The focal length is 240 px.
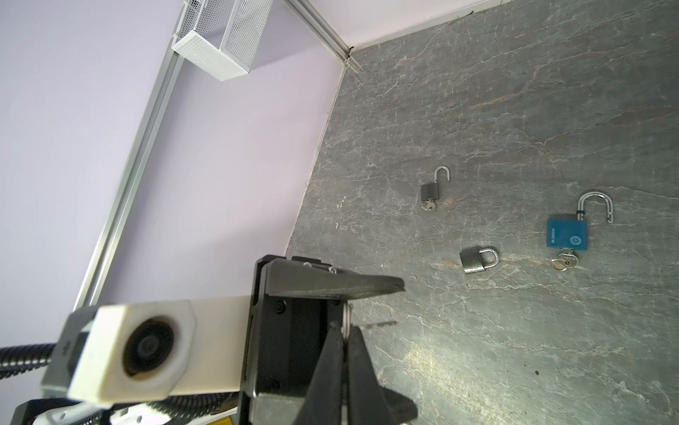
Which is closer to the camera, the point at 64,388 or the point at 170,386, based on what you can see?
the point at 64,388

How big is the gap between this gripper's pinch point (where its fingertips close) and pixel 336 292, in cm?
2.9

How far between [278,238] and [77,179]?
42.9 cm

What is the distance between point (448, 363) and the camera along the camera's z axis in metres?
0.37

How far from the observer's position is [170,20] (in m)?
0.48

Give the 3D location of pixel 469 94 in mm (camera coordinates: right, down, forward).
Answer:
(235, -193, 446)

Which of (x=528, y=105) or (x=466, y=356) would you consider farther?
(x=528, y=105)

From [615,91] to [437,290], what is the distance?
352mm

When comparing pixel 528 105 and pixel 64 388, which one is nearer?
pixel 64 388

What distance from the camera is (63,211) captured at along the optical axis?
1.406ft

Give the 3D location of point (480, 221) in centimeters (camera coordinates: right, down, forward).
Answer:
(22.0, 2.6, 38.4)

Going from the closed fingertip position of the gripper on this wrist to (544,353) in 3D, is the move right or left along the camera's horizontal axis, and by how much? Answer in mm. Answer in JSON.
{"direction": "right", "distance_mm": 254}

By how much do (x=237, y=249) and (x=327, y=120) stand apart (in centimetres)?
43.8

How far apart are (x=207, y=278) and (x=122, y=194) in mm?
259

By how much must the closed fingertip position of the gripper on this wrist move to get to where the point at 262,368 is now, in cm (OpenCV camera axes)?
(-4.4, 3.4, 3.7)

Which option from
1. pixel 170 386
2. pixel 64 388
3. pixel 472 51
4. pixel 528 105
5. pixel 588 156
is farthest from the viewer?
pixel 472 51

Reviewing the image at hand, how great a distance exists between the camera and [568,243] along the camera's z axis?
0.30 m

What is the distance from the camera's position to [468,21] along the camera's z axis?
484 mm

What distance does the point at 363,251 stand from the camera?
1.719 ft

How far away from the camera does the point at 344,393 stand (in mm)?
66

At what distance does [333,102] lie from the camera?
735 millimetres

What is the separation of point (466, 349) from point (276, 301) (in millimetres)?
339

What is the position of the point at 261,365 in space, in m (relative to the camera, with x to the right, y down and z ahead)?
(-0.045, 0.083, 0.131)

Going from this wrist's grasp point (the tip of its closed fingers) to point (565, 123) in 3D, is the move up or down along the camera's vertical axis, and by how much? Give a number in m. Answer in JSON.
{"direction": "up", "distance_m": 0.159}

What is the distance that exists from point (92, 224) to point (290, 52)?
584 mm

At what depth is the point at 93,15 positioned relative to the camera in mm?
414

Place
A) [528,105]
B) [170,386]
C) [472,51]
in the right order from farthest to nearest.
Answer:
[472,51] > [528,105] > [170,386]
